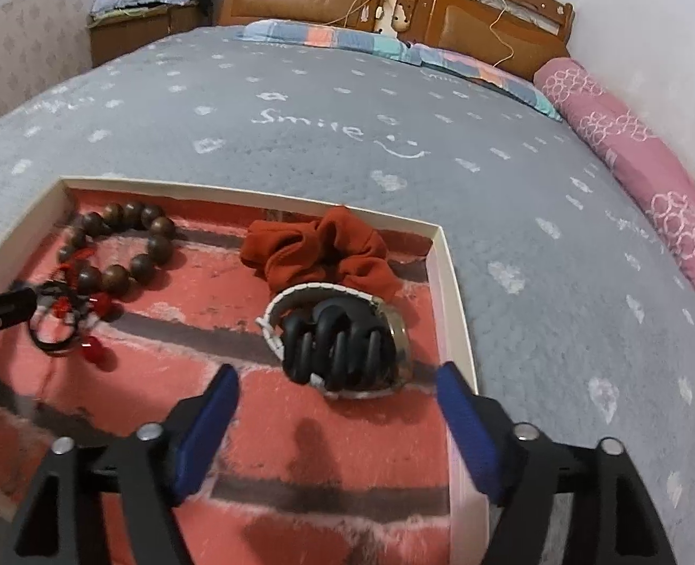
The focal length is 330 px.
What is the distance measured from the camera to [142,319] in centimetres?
17.0

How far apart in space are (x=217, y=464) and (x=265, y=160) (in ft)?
0.92

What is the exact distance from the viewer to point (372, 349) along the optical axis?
12.8 centimetres

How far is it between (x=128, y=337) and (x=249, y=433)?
0.09m

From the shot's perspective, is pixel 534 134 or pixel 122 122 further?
pixel 534 134

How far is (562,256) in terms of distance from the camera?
0.31 meters

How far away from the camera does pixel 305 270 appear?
17.5cm

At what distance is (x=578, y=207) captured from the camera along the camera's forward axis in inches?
16.57

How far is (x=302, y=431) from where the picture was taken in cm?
15.0

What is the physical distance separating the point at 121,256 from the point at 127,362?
8.9 cm

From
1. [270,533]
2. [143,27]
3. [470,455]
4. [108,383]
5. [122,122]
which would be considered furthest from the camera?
[143,27]

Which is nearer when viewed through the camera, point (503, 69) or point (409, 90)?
point (409, 90)

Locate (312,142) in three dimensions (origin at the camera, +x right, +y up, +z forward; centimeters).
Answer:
(-4.1, 16.5, 36.3)

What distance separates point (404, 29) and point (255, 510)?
168.1 centimetres

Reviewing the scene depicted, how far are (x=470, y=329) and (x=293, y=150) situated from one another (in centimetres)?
26.1

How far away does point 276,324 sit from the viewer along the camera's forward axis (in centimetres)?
16.1

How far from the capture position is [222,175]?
0.28 metres

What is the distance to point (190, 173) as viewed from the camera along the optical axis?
0.922ft

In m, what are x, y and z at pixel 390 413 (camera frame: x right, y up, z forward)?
(0.023, -0.070, 0.165)

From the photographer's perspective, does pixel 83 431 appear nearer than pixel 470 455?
No

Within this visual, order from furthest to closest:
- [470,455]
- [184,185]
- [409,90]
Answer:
[409,90]
[184,185]
[470,455]

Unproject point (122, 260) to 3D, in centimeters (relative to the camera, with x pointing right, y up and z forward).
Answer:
(-16.0, 1.6, 19.5)

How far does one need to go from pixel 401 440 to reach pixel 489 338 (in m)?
0.10
